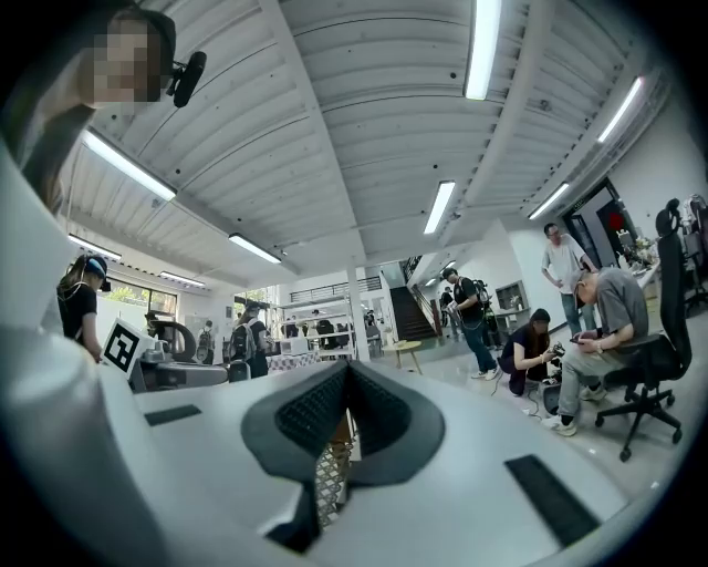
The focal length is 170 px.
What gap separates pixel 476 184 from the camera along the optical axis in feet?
6.46

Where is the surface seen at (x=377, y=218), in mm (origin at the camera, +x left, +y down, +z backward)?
(-459, -1108, -2872)

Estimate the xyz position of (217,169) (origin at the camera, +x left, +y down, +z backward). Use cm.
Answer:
(154.7, -126.9, -139.2)

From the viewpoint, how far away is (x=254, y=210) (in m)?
2.19

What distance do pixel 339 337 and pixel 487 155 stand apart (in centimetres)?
439.0

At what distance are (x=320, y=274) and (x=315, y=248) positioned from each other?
38.36 inches

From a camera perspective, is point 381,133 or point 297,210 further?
point 297,210

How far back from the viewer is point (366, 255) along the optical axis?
13.913ft

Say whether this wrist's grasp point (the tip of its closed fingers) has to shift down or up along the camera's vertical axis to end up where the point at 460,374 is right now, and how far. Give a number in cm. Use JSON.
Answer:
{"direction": "down", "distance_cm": 144.0}

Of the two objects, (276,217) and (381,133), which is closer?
(381,133)

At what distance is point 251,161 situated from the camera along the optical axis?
4.757ft

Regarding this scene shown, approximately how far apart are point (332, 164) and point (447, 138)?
54.62 inches

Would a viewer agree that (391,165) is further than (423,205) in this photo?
No

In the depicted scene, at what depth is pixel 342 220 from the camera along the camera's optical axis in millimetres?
2794

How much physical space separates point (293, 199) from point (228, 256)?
2.19m

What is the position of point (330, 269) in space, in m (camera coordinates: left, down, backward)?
(0.585, -0.288, -4.404)

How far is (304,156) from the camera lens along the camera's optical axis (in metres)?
1.57

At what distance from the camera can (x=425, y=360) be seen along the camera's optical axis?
345.1 centimetres

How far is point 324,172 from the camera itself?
5.976ft

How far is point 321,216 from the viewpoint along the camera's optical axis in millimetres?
2601

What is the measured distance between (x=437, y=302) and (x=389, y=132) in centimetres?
447.1

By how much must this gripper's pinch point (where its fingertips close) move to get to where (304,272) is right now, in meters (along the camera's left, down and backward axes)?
(1.293, -0.259, -4.368)

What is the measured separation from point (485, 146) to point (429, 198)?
114.7 cm

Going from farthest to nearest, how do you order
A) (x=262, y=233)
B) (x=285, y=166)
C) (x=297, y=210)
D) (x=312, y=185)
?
(x=262, y=233), (x=297, y=210), (x=312, y=185), (x=285, y=166)

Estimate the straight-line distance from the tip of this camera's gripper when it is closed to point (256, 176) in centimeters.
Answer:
233.2

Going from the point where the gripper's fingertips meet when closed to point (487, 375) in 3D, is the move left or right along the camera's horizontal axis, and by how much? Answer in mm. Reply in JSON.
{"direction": "right", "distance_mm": 1895}

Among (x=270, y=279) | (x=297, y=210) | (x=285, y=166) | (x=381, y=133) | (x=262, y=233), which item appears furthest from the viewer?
(x=270, y=279)
